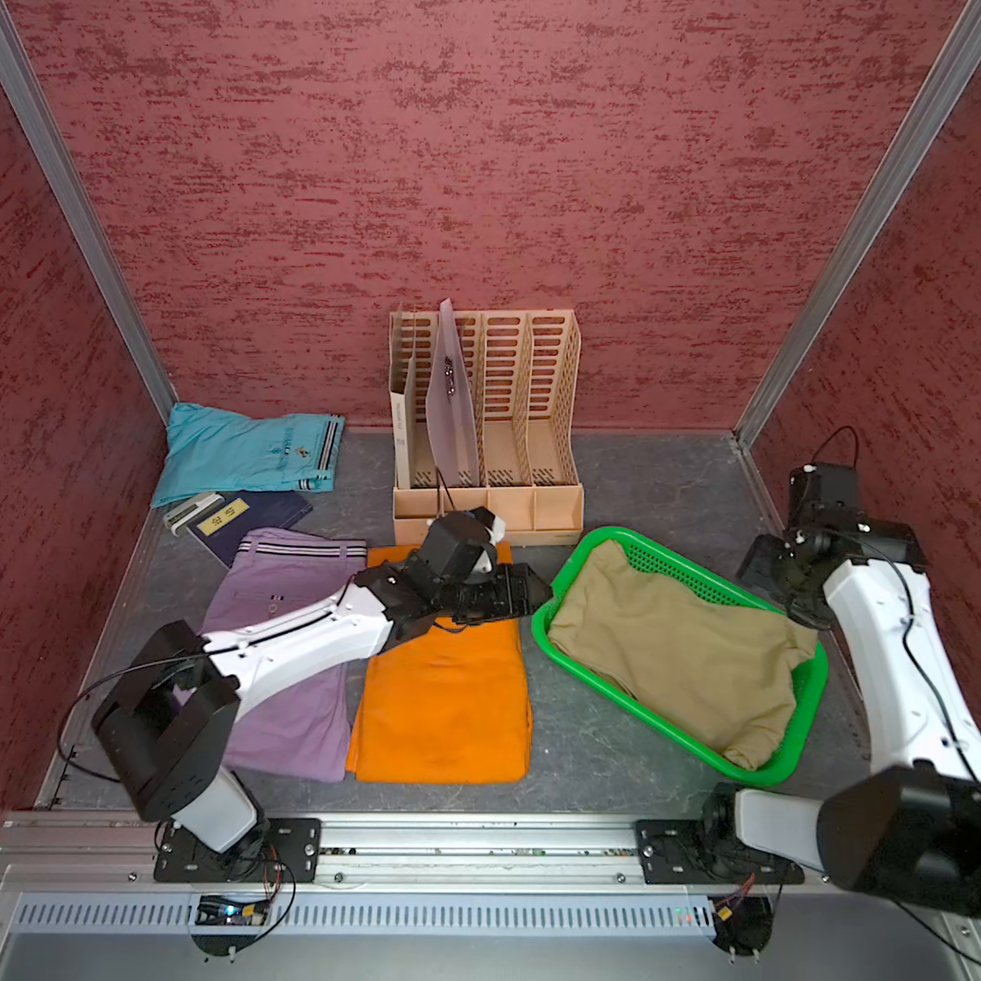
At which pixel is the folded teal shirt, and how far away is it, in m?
(210, 451), 1.155 m
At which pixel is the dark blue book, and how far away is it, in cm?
(222, 533), 105.3 cm
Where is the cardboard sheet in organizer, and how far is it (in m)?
(401, 403), 0.864 m
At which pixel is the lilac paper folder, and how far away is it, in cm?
(453, 435), 120.1 cm
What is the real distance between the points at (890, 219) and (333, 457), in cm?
99.0
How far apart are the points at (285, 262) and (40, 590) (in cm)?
61.9
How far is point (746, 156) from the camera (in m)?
0.847
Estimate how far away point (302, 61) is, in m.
0.755
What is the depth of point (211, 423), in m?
1.207
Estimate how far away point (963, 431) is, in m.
0.761
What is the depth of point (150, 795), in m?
0.431
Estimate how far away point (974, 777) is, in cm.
39.6
